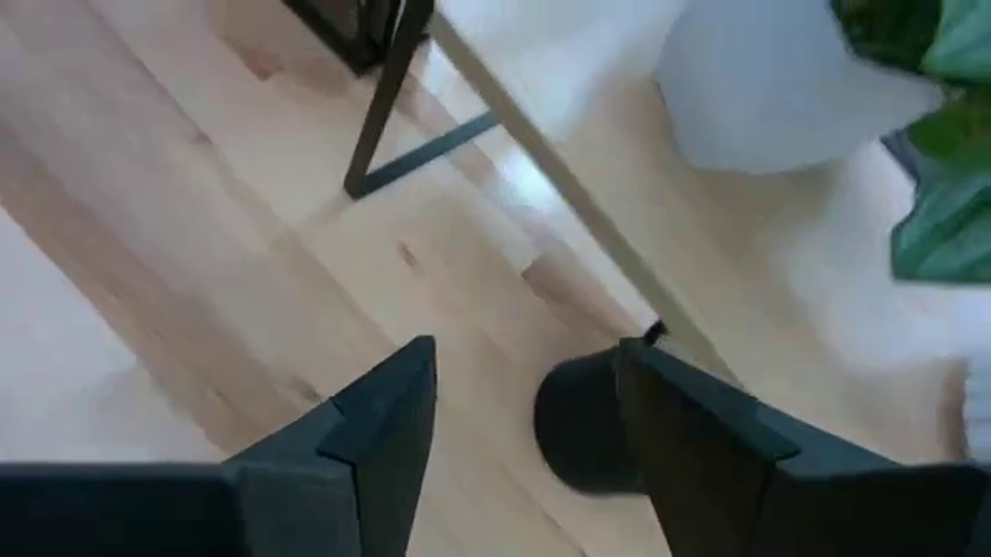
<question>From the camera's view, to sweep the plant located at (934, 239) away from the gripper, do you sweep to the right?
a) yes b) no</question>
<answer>a</answer>
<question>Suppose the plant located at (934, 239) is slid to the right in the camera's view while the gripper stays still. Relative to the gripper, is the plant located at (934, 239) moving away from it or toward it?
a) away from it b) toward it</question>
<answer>a</answer>
